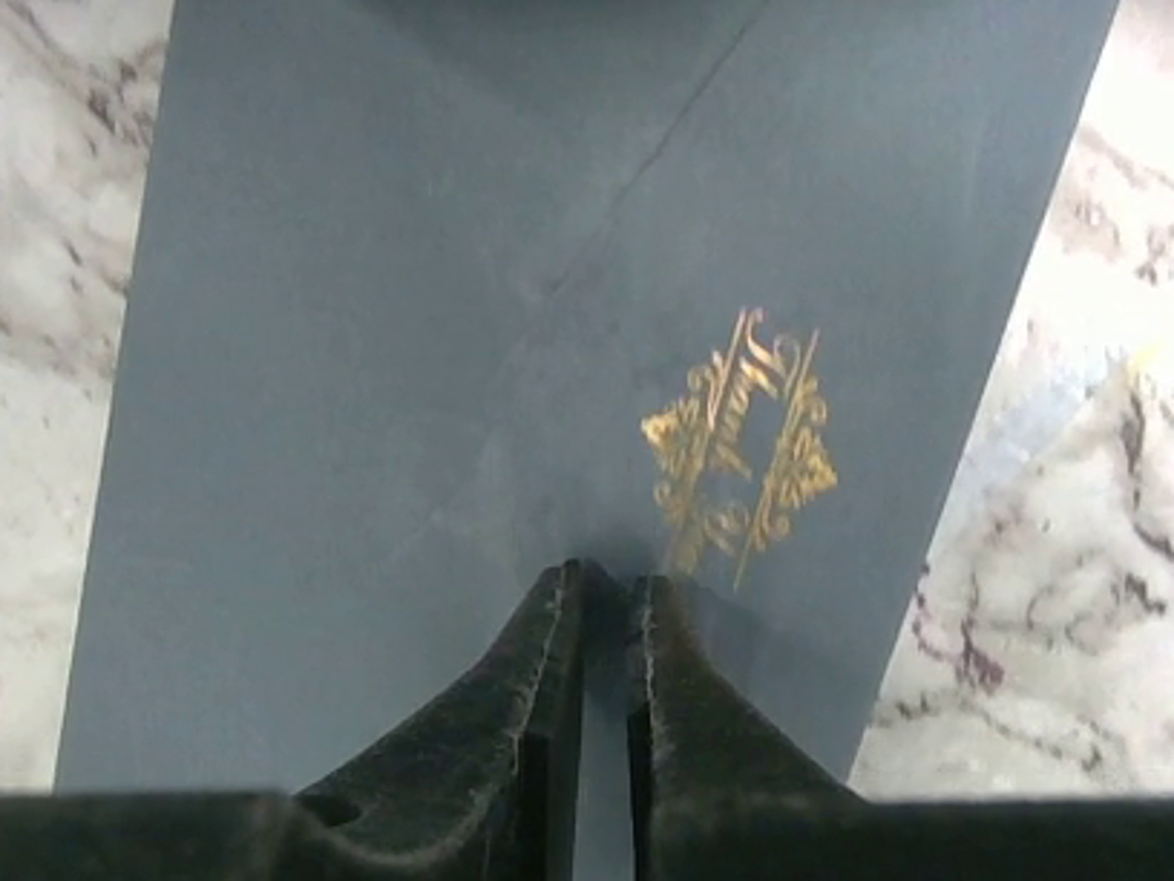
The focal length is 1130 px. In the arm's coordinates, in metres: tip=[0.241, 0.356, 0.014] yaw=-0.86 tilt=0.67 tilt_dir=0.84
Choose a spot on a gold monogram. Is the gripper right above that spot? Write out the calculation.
Gold monogram: pixel (743, 450)
Going straight down, the gripper lands at: (621, 597)
Offset right in the image ≈ 0.016 m
Offset up in the image ≈ 0.020 m
Image right, in the arm's axes = (cos(yaw), sin(yaw)) = (cos(-0.86), sin(-0.86)) = (0.652, -0.758)
Image up, in the arm's axes = (-sin(yaw), cos(yaw)) = (0.758, 0.652)
Move = offset right × image right + offset up × image up = 0.016 × (0.652, -0.758) + 0.020 × (0.758, 0.652) = (0.026, 0.001) m
Target = tip + move = (0.241, 0.356) + (0.026, 0.001) = (0.267, 0.357) m
Length of the move = √(0.026² + 0.001²) = 0.026 m
Lined up (within 0.02 m)? 0.026 ≥ 0.02, so no
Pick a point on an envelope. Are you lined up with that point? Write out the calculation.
Envelope: pixel (453, 277)
Going straight down, the gripper lands at: (621, 597)
Offset right in the image ≈ -0.021 m
Offset up in the image ≈ 0.043 m
Image right, in the arm's axes = (cos(yaw), sin(yaw)) = (cos(-0.86), sin(-0.86)) = (0.652, -0.758)
Image up, in the arm's axes = (-sin(yaw), cos(yaw)) = (0.758, 0.652)
Move = offset right × image right + offset up × image up = -0.021 × (0.652, -0.758) + 0.043 × (0.758, 0.652) = (0.019, 0.044) m
Target = tip + move = (0.241, 0.356) + (0.019, 0.044) = (0.260, 0.400) m
Length of the move = √(0.019² + 0.044²) = 0.048 m
Lined up (within 0.02 m)? 0.048 ≥ 0.02, so no
